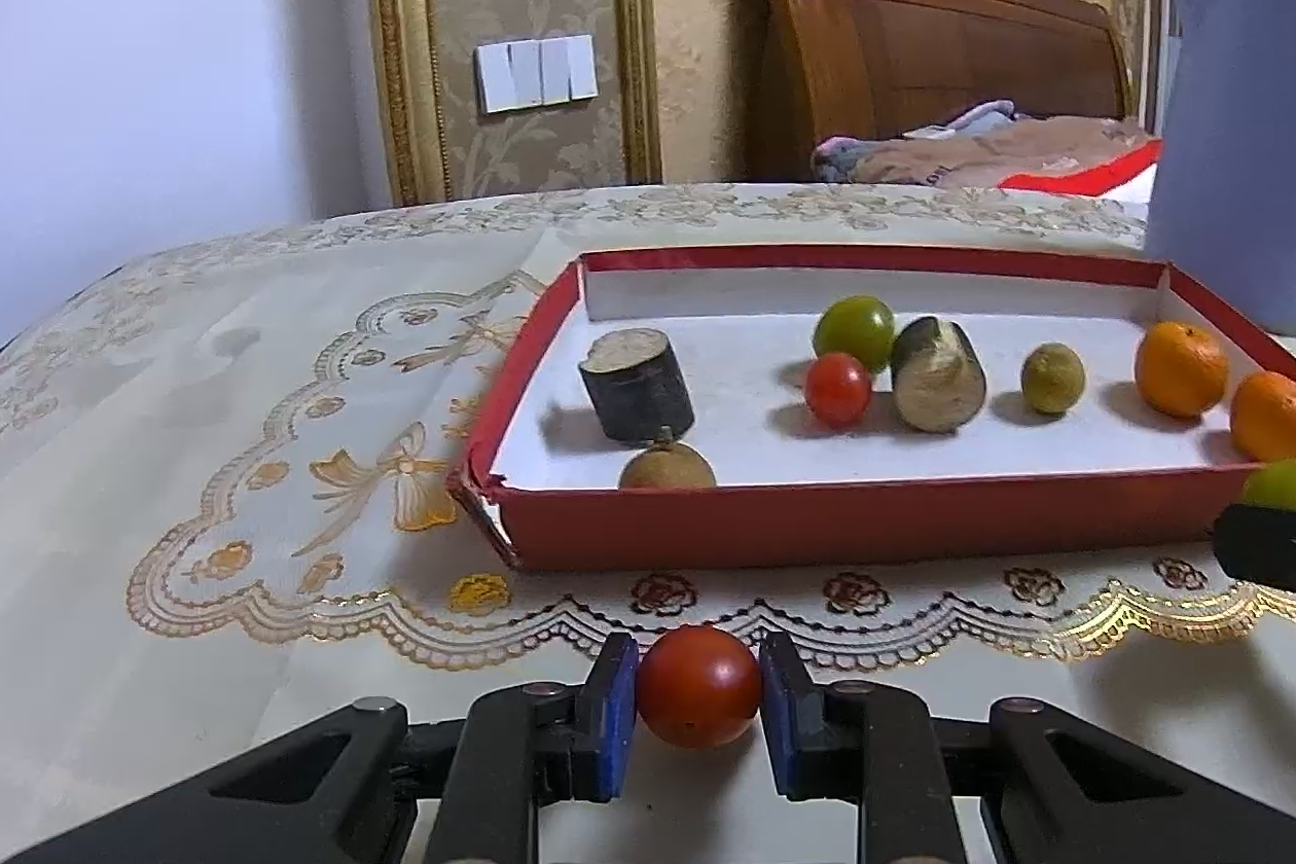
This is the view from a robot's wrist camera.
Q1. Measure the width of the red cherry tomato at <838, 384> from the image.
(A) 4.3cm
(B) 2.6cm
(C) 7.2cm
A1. (B) 2.6cm

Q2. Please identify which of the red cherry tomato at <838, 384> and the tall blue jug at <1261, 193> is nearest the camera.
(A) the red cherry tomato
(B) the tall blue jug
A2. (A) the red cherry tomato

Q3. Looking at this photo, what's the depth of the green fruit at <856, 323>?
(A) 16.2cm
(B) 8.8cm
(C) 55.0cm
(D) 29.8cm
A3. (D) 29.8cm

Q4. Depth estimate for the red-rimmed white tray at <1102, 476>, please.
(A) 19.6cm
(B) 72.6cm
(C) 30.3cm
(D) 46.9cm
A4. (A) 19.6cm

